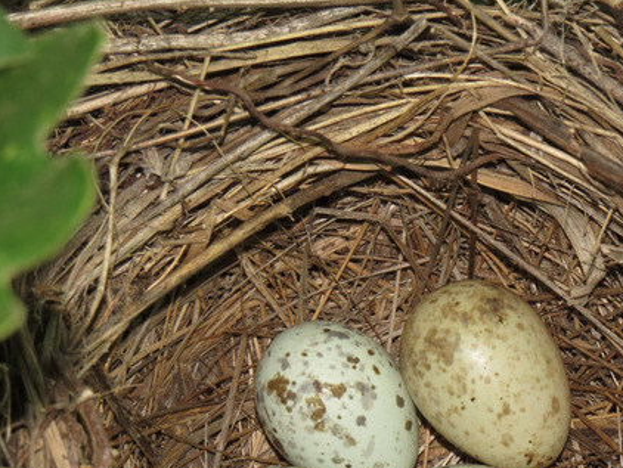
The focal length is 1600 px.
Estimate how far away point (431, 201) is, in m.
0.204
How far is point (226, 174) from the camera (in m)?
0.194
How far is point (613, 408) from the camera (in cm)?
21.4
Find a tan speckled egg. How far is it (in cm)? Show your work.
Pixel: (487, 375)
Edge pixels: (431, 293), (548, 464)
Size in the image = sqrt((548 - 431)^2 + (464 - 293)^2) = 207 px
True size: about 2.6 cm
Depth = focal length * true size / size in the image = 1600 * 2.6 / 207 = 20.1 cm
